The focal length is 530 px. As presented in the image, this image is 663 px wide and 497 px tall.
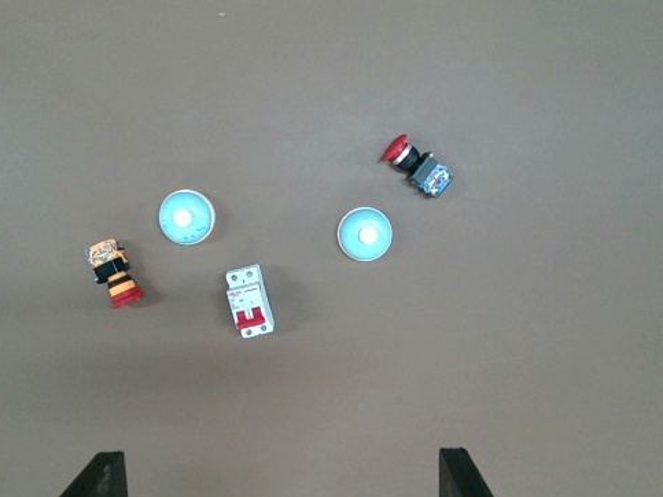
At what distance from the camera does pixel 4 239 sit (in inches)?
24.21

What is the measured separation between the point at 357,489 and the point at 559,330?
324mm

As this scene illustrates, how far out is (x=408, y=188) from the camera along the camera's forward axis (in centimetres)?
63.8

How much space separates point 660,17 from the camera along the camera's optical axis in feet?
2.094

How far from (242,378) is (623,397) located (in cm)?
48.4

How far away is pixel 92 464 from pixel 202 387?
52.5 cm

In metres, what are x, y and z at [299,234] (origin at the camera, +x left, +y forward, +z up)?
(0.038, 0.636, 0.017)

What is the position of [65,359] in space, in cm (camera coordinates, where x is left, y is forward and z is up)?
(32.4, 63.1, -13.5)

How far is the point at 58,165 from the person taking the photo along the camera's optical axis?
0.612m

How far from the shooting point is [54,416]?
63.6 centimetres

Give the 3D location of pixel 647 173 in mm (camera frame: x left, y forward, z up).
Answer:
(-383, 653, 90)

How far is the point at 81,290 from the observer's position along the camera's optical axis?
2.051 ft

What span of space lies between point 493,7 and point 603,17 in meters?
0.131

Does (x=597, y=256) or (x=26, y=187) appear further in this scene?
(x=597, y=256)

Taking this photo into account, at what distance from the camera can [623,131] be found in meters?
0.647

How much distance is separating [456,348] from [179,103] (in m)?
0.443

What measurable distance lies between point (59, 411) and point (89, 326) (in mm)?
115

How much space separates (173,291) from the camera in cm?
63.2

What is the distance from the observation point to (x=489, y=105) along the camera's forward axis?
0.635 meters
